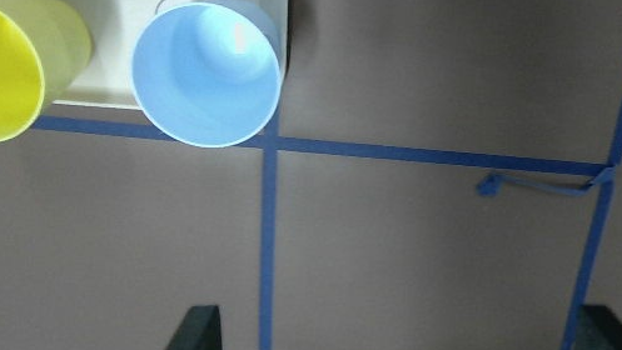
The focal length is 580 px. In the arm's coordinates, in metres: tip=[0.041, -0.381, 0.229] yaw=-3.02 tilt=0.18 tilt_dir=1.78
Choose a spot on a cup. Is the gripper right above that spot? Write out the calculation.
Cup: pixel (11, 69)
Spot straight below the gripper: (372, 91)
Offset right in the image ≈ -0.218 m
Offset up in the image ≈ 0.029 m
Image right, in the arm's axes = (cos(yaw), sin(yaw)) = (cos(-3.02), sin(-3.02)) = (-0.993, -0.121)
Image up, in the arm's axes = (-sin(yaw), cos(yaw)) = (0.121, -0.993)
Move = offset right · image right + offset up · image up = -0.218 · (-0.993, -0.121) + 0.029 · (0.121, -0.993) = (0.220, -0.002) m
New position = tip + move = (0.041, -0.381) + (0.220, -0.002) = (0.261, -0.383) m
Length of the move = √(0.220² + (-0.002)²) = 0.220 m
Lined up (within 0.02 m)? 0.220 ≥ 0.02, so no
